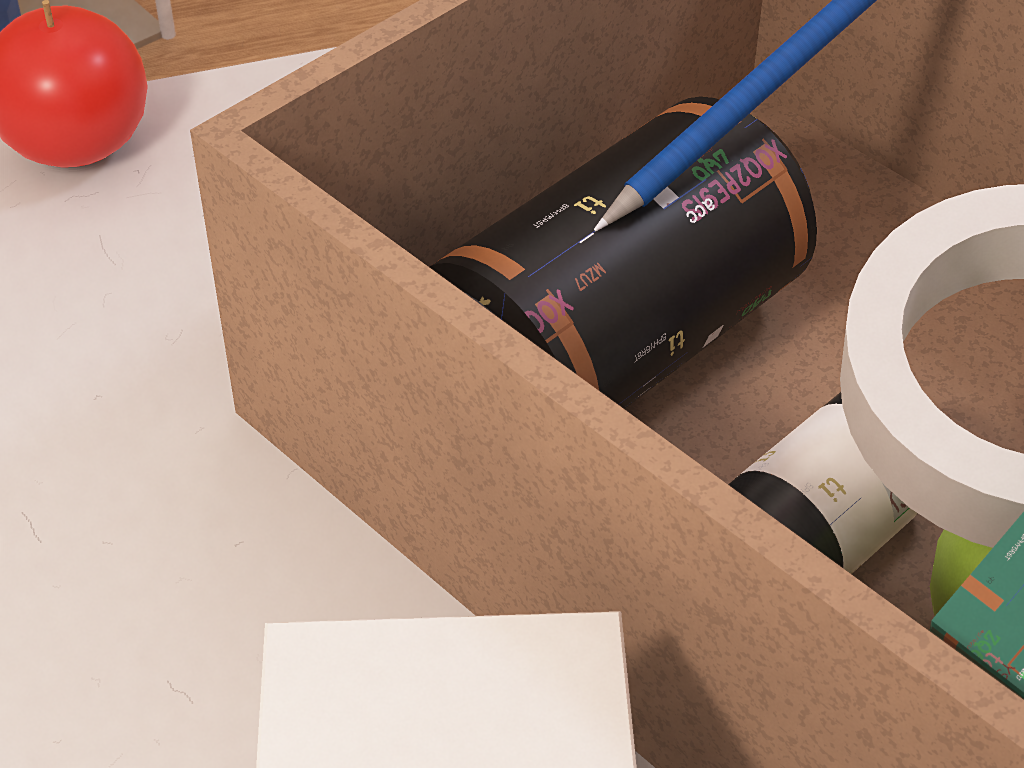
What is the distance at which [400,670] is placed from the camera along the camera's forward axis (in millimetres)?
442

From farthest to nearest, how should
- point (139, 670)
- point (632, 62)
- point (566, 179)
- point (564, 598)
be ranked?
point (632, 62) → point (566, 179) → point (139, 670) → point (564, 598)

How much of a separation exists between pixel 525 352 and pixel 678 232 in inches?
4.83

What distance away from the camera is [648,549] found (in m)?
0.457

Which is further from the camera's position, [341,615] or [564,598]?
[341,615]

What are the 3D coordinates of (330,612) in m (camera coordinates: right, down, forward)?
(-0.055, 0.069, 0.556)

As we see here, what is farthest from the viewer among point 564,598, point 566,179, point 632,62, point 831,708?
point 632,62

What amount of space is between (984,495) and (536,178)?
0.239 metres

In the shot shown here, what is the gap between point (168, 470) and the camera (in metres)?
0.593

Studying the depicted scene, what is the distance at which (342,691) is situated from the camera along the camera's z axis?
0.438m

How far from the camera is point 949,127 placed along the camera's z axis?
0.656 m

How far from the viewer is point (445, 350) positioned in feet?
1.574

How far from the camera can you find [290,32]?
6.790 ft

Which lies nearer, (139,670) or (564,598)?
(564,598)

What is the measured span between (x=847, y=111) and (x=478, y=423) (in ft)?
0.877

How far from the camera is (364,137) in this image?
564 millimetres

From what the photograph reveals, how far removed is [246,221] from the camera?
20.73 inches

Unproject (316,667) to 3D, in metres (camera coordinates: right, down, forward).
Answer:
(-0.047, 0.068, 0.442)

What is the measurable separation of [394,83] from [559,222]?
0.065 meters

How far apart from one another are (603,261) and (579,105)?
10.3 cm

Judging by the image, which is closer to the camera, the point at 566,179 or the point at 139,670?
the point at 139,670

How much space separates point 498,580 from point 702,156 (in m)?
0.154

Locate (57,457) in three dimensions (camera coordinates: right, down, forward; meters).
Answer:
(-0.147, 0.024, 0.597)
